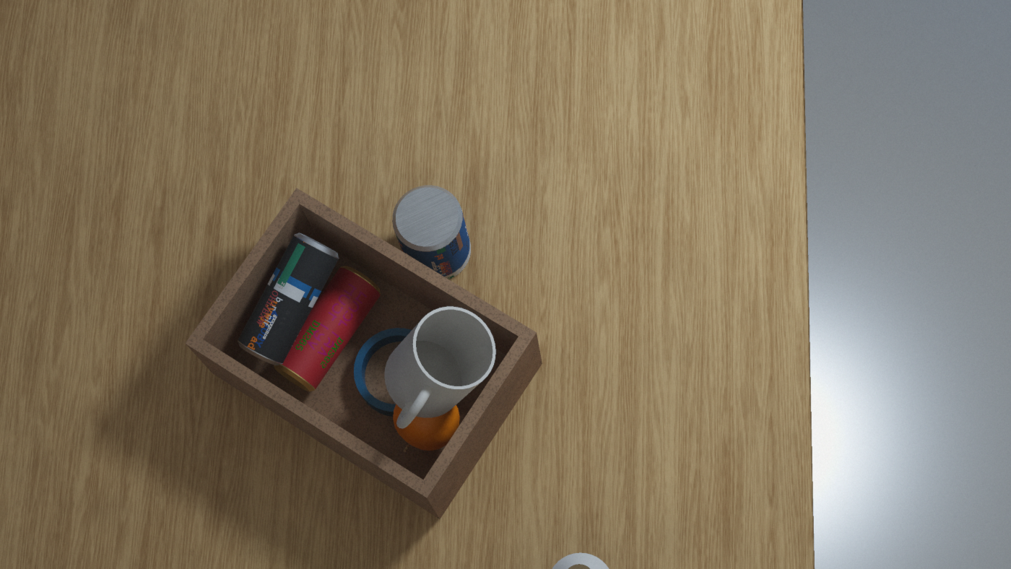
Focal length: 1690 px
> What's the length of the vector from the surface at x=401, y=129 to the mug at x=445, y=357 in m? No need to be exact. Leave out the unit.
0.3
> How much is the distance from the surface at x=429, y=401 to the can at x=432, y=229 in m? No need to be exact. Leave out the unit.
0.2
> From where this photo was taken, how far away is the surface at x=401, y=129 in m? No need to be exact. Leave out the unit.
1.9
